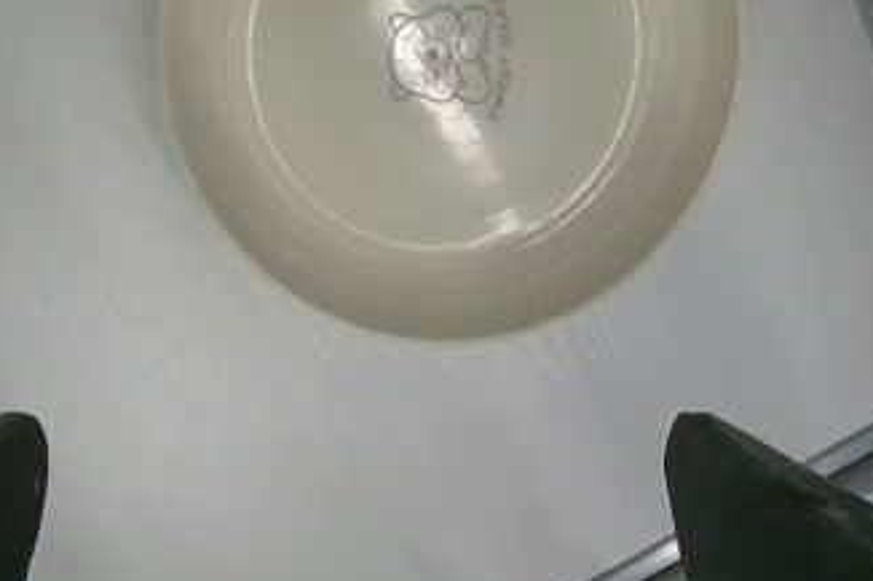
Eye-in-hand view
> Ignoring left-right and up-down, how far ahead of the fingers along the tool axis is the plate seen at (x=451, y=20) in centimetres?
roughly 22.4 centimeters
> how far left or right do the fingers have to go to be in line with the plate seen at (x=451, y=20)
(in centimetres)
3.0 centimeters right
